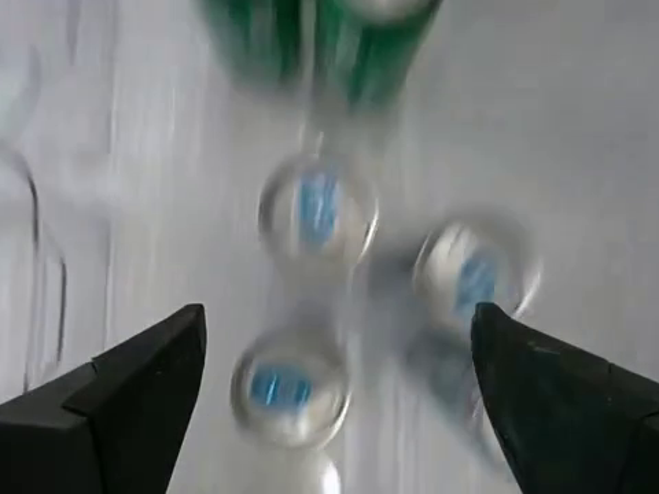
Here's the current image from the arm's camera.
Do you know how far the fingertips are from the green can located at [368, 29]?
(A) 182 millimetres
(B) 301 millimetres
A
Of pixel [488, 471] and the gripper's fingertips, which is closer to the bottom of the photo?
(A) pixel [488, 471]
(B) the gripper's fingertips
A
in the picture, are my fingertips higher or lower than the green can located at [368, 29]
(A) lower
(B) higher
A
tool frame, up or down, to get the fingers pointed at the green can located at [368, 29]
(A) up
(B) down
A
